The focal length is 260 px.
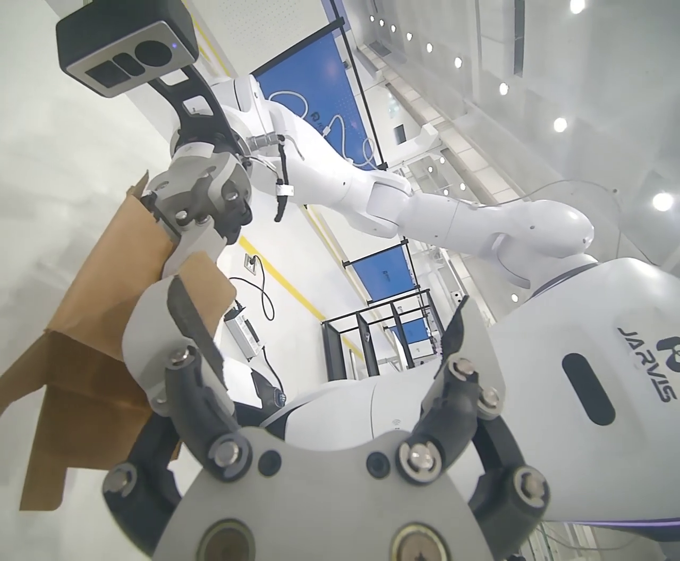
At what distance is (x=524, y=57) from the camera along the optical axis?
3.249m

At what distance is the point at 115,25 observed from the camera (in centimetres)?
10.7

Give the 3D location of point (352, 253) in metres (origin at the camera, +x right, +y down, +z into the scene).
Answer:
(0.463, -0.539, 4.283)

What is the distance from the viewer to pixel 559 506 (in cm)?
23.0

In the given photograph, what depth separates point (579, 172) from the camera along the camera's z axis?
3297 millimetres

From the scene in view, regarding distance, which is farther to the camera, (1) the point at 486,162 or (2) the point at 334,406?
(1) the point at 486,162

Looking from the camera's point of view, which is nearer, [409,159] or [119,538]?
[119,538]

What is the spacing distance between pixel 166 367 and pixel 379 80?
7.169 metres

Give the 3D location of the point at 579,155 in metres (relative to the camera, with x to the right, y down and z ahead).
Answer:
(3.490, -1.774, 3.203)

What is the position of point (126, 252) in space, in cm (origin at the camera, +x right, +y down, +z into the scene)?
(-9.6, -1.6, 12.0)

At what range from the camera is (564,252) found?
355mm

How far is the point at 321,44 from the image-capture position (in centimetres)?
214.6

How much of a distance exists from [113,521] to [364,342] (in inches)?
88.34

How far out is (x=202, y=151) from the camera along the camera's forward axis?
0.194 metres

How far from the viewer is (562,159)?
3.444m

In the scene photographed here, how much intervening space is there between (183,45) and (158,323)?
146 millimetres

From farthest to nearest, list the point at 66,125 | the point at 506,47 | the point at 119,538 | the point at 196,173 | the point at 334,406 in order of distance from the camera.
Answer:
1. the point at 506,47
2. the point at 334,406
3. the point at 66,125
4. the point at 119,538
5. the point at 196,173

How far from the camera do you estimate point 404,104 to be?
5.435m

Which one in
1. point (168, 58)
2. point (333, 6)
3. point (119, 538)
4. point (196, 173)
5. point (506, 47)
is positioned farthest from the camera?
point (506, 47)

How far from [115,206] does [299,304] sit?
6.608ft

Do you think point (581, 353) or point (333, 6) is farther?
point (333, 6)

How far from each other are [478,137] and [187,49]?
602.6cm

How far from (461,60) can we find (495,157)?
180.5 centimetres
